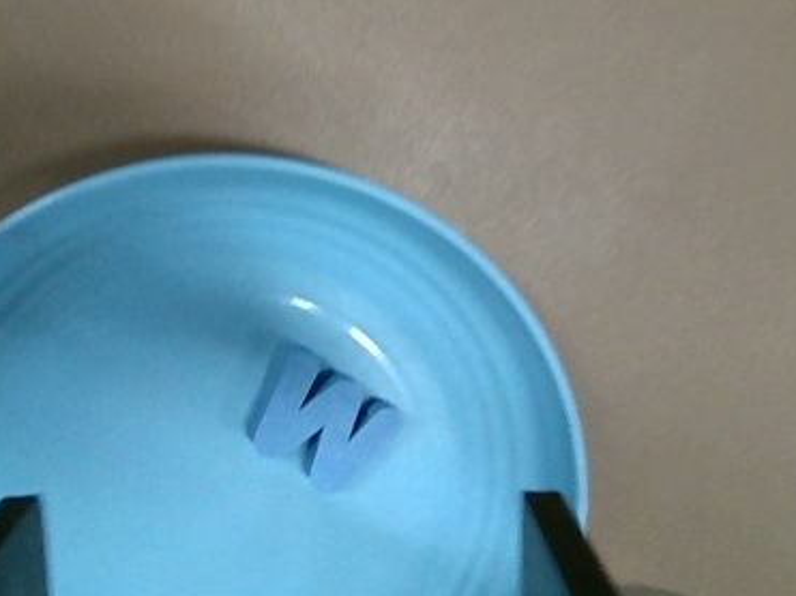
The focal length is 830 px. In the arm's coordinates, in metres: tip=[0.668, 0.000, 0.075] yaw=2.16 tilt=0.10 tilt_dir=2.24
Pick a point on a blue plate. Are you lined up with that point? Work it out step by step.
Blue plate: pixel (89, 361)
Spot straight below the gripper: (273, 392)
Offset right in the picture ≈ -0.051 m
Offset up in the picture ≈ 0.010 m
Picture right, in the arm's axes = (cos(yaw), sin(yaw)) = (cos(2.16), sin(2.16)) = (-0.556, 0.831)
Picture up, in the arm's axes = (-sin(yaw), cos(yaw)) = (-0.831, -0.556)
Move = offset right × picture right + offset up × picture up = -0.051 × (-0.556, 0.831) + 0.010 × (-0.831, -0.556) = (0.020, -0.048) m
Goal = tip + move = (0.668, 0.000) + (0.020, -0.048) = (0.688, -0.048) m
Length of the move = √(0.020² + (-0.048)²) = 0.052 m
Lined up (within 0.02 m)? 0.052 ≥ 0.02, so no
